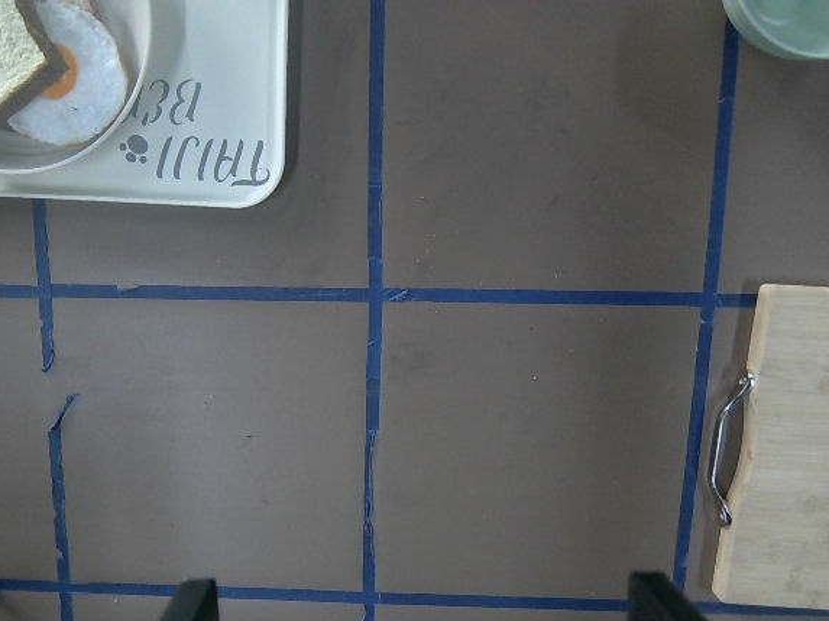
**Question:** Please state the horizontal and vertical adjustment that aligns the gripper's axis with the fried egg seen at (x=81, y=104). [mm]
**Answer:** 213 mm to the left; 191 mm up

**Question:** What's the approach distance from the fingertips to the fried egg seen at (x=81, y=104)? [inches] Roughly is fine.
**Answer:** 13 in

